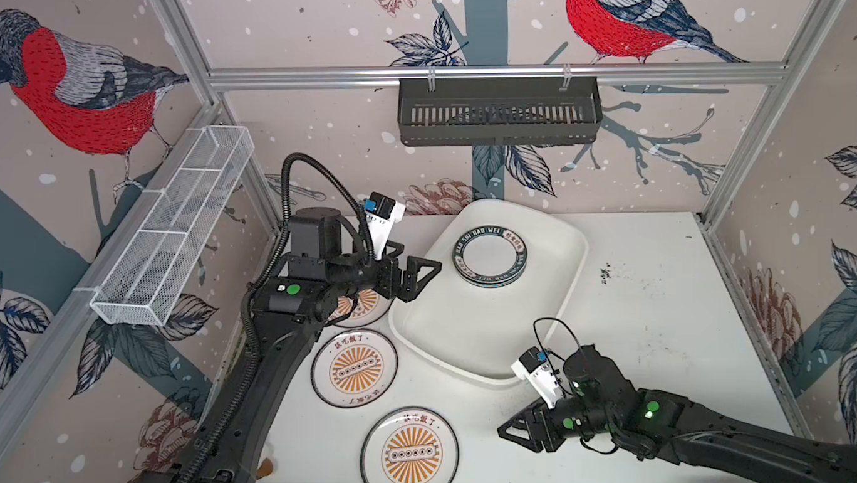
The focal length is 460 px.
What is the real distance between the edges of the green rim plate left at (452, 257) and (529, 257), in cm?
18.6
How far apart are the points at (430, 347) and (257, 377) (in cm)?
54.1
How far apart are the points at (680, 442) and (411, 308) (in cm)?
61.3
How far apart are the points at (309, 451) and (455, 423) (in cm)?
27.7
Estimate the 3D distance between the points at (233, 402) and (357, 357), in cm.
53.3
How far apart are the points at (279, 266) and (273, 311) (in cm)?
8.4
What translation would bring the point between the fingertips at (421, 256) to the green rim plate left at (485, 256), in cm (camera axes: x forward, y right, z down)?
36.6, 11.9, -0.2
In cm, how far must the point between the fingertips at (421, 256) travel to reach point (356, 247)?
10.9
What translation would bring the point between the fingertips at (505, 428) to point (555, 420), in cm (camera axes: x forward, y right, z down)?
-7.5, 7.0, -3.9
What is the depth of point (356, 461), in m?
0.838
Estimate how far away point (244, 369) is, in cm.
46.9
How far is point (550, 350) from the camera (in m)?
0.714
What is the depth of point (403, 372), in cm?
95.4
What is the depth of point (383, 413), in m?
0.894
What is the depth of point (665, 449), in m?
0.567
